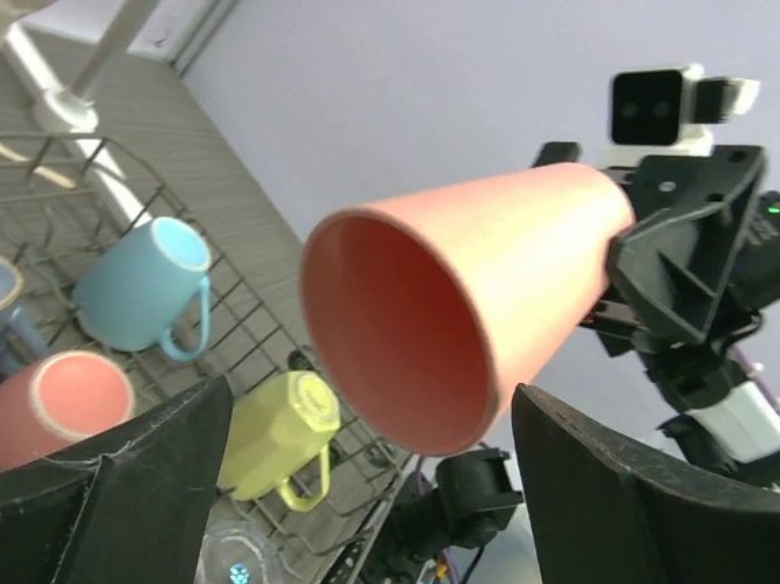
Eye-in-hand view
How wide is the light blue mug at pixel (x=129, y=300) where the fingers would close on it? I need it in centimetres. Answer in JSON.
Answer:
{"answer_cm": 11.6}
Report the depth value at the salmon-pink cup at pixel (x=71, y=395). I need it in centimetres. Answer in JSON.
Answer:
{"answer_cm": 29.5}
Need depth of the yellow mug at pixel (x=285, y=424) from the camera. I need it in centimetres. Answer in JSON.
Answer:
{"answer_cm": 42.5}
